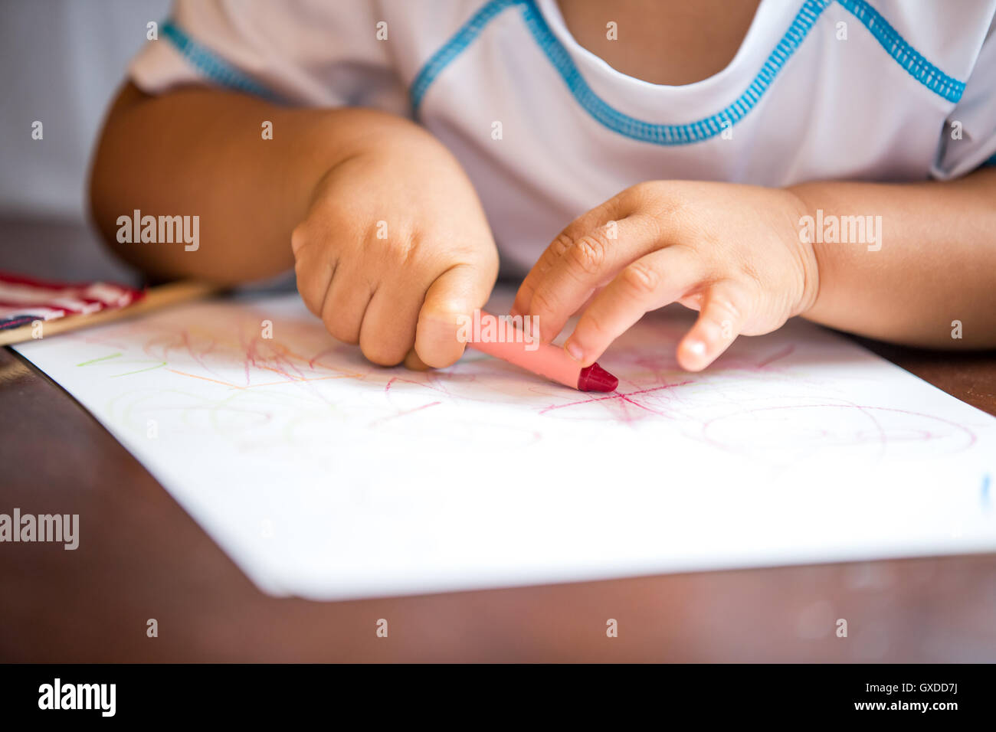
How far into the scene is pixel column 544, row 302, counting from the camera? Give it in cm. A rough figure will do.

About 40 cm from the camera.

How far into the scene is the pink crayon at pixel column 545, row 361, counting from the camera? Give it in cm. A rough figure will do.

About 40 cm from the camera.

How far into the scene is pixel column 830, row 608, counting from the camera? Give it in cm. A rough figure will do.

About 31 cm from the camera.

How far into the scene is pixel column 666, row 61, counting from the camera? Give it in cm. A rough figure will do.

About 48 cm from the camera.

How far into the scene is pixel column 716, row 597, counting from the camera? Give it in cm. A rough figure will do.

About 31 cm from the camera.

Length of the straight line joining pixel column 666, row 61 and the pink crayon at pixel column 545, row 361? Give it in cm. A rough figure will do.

Looks like 15 cm.

